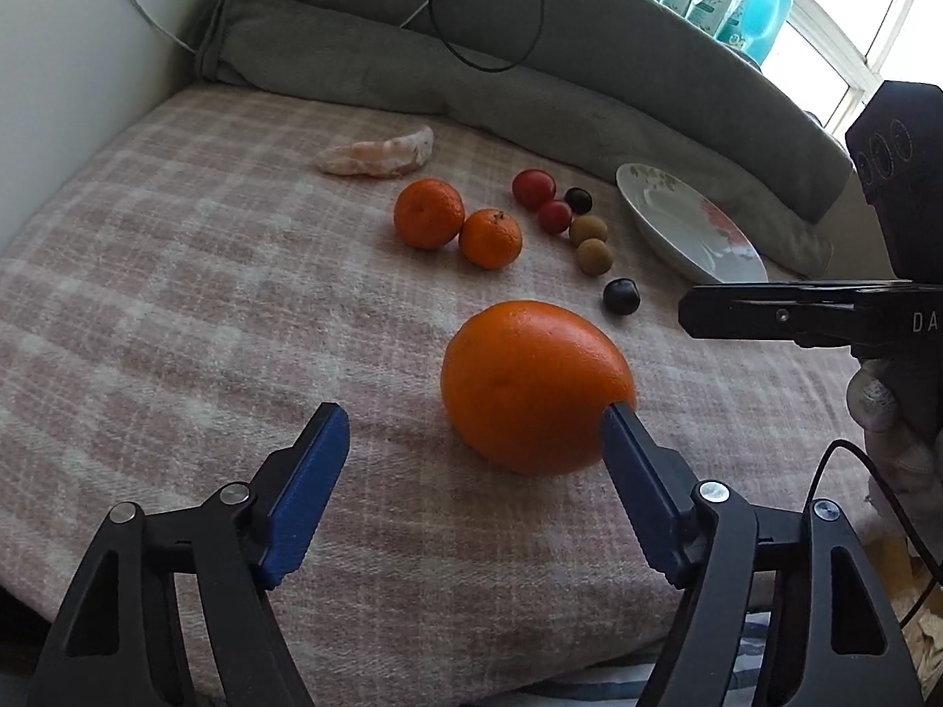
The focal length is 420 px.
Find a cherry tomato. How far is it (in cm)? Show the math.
Position in the image: (534, 186)
Edges: (515, 200), (550, 175)
Apparent size = sqrt((550 - 515)^2 + (200 - 175)^2) = 43 px
Actual size ≈ 3.3 cm
Depth = focal length * actual size / apparent size = 420 * 3.3 / 43 = 32.2 cm
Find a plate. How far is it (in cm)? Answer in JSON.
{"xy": [683, 225], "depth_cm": 40.0}
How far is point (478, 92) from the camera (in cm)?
36.0
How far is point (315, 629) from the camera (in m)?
0.100
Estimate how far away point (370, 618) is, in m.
0.109
